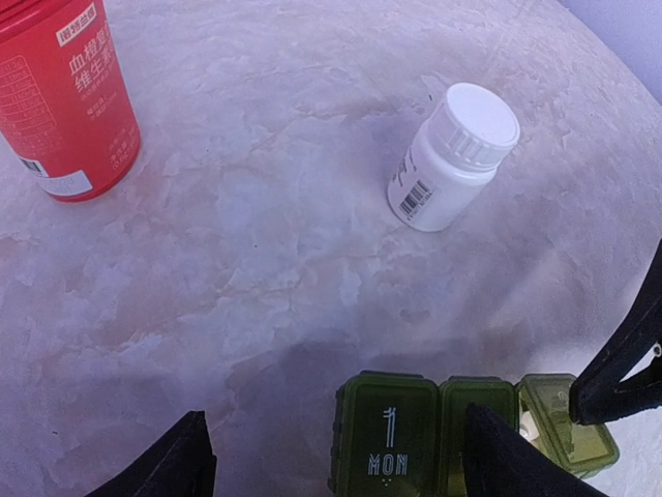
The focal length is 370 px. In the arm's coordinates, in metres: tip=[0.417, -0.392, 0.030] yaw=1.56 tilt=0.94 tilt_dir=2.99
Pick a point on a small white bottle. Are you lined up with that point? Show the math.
Small white bottle: pixel (458, 149)
Spot straight below the gripper: (336, 430)
Offset right in the picture ≈ 0.035 m
Offset up in the picture ≈ 0.079 m
Picture right, in the arm's axes = (cos(yaw), sin(yaw)) = (cos(1.56), sin(1.56)) = (0.011, 1.000)
Picture up, in the arm's axes = (-sin(yaw), cos(yaw)) = (-1.000, 0.011)
Move = offset right × picture right + offset up × picture up = 0.035 × (0.011, 1.000) + 0.079 × (-1.000, 0.011) = (-0.079, 0.036) m
New position = tip + move = (0.417, -0.392) + (-0.079, 0.036) = (0.338, -0.356) m
Distance to move = √((-0.079)² + 0.036²) = 0.087 m
Lined up (within 0.02 m)? 0.087 ≥ 0.02, so no
